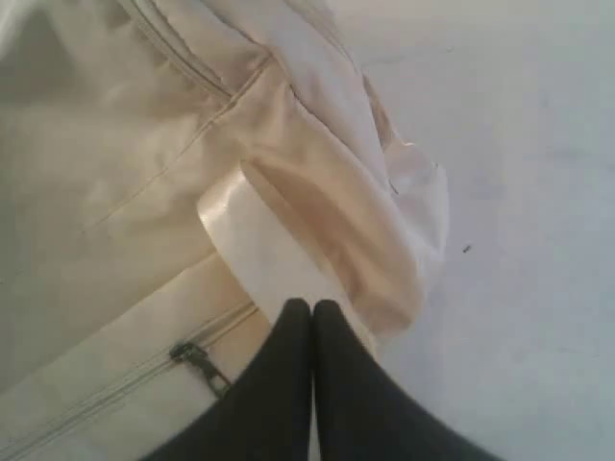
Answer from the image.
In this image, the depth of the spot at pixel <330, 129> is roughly 23.7 cm.
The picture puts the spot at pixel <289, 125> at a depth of 23.8 cm.
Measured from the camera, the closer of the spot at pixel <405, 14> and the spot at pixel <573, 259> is the spot at pixel <573, 259>.
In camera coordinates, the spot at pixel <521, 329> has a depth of 30.7 cm.
